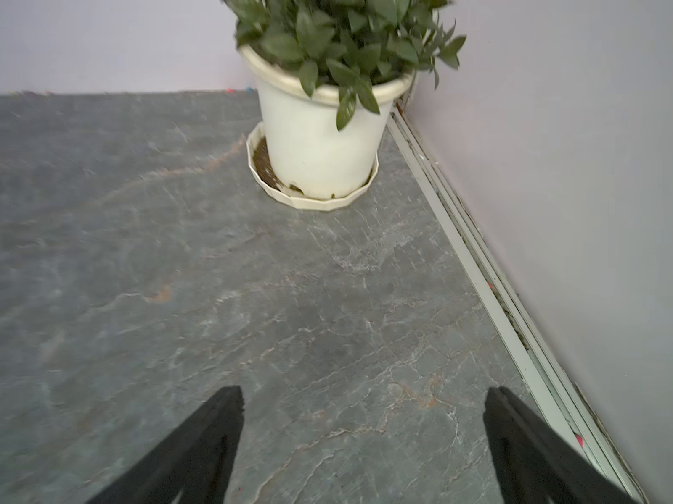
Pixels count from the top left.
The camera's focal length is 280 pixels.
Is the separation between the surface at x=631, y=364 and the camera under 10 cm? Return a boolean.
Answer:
false
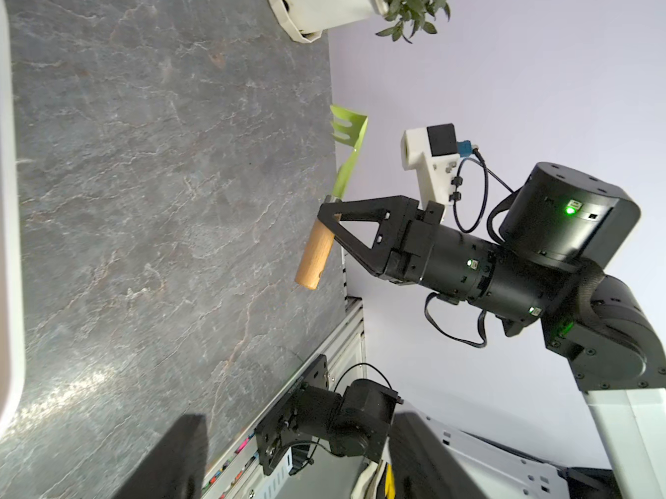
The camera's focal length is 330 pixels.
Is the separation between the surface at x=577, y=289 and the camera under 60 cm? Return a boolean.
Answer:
true
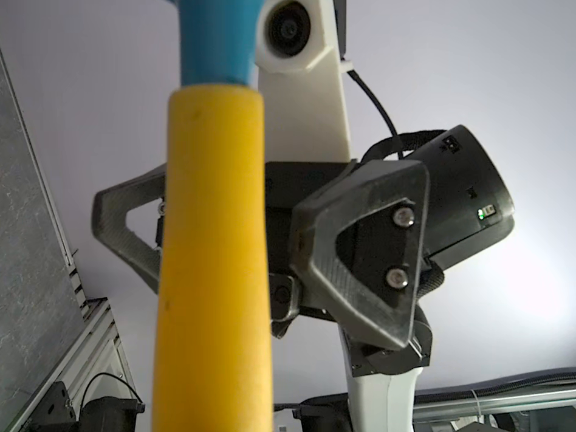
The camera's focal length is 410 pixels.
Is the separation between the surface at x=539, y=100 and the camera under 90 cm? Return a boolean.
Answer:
true
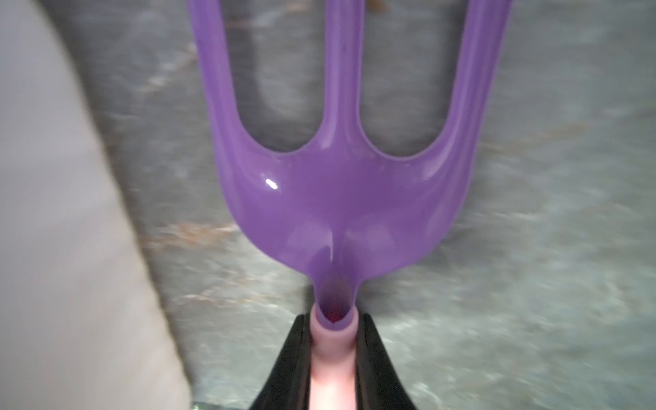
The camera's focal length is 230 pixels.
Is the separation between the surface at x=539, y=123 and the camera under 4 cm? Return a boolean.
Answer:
false
